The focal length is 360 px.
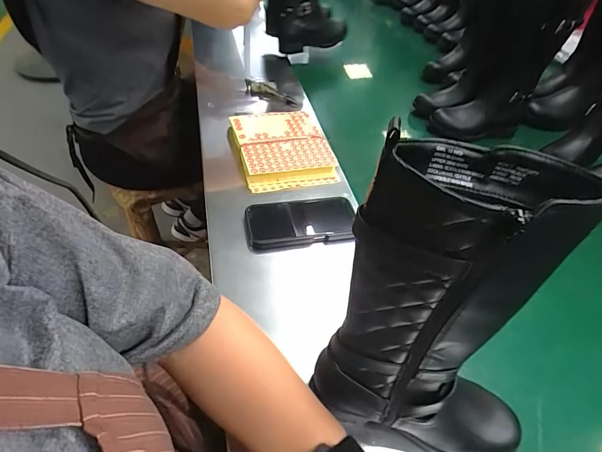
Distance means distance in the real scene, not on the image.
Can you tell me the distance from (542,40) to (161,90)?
0.762m

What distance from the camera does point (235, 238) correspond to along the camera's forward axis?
1.714 ft

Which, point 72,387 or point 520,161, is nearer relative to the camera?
point 72,387

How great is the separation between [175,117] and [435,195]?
2.401 ft

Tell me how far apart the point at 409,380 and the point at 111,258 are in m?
0.253

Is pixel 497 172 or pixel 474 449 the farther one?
pixel 474 449

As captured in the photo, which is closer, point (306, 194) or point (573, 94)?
point (306, 194)

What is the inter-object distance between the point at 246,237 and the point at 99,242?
277mm

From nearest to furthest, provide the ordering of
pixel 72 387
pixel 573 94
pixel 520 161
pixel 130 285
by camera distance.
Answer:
pixel 72 387, pixel 520 161, pixel 130 285, pixel 573 94

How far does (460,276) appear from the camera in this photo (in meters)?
0.217

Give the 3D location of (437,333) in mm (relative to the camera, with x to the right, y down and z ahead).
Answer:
(99, 78, 262)

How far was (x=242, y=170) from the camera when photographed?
0.617 meters

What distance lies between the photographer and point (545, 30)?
27.11 inches

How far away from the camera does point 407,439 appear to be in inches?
14.16

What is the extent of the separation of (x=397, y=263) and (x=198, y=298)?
17.4 cm

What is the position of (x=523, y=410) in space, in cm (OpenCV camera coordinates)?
(25.8, 21.3, 42.1)

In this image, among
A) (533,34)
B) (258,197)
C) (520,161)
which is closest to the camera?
(520,161)

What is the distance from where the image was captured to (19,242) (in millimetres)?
184

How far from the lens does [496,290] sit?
222 millimetres

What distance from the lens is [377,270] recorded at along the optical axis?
24.3 centimetres

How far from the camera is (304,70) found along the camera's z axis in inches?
47.39

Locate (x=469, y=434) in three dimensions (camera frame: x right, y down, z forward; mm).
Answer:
(154, 190, 331)

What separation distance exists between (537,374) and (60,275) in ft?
1.725
